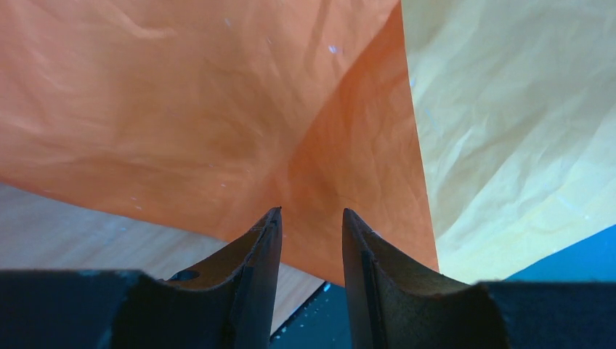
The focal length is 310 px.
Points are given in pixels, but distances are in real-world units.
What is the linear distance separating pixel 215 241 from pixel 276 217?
8.3 cm

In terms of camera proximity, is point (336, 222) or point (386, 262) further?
point (336, 222)

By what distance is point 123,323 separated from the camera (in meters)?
0.03

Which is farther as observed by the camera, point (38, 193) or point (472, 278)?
point (472, 278)

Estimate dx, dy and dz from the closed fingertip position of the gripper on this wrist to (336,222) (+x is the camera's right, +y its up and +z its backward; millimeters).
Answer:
(16, -12, -58)

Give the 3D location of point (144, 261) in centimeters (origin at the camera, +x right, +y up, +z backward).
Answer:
(-9.7, -4.8, -17.7)

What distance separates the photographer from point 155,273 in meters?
0.18

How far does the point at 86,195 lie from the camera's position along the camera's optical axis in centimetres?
16.0

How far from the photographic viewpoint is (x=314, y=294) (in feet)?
0.75

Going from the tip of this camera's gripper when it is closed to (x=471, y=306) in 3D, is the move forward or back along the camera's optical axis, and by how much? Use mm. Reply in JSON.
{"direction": "back", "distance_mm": 114}

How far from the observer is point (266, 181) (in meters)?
0.19

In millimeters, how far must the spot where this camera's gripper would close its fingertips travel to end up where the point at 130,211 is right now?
100

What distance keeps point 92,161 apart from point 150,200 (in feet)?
0.11

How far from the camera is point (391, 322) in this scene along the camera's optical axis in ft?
0.18

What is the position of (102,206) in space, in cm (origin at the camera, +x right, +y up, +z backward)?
(-11.2, -1.5, -16.4)

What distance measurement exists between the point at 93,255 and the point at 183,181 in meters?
0.06

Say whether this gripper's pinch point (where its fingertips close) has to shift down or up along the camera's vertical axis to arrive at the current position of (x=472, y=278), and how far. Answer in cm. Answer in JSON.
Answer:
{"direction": "down", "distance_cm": 7.3}

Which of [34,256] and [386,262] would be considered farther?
[34,256]

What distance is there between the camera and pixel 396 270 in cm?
8.0

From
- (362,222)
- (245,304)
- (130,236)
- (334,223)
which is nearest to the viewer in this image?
(245,304)

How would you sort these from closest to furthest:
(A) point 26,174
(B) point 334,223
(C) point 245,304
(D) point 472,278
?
(C) point 245,304
(A) point 26,174
(B) point 334,223
(D) point 472,278

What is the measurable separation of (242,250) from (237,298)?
3.0cm

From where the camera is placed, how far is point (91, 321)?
0.097ft

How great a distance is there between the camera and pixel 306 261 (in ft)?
0.71

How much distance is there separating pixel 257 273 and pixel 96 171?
123 millimetres

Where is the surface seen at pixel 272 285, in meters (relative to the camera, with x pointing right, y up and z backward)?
(-0.015, -0.039, -0.113)

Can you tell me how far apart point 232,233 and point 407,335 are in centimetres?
15.3
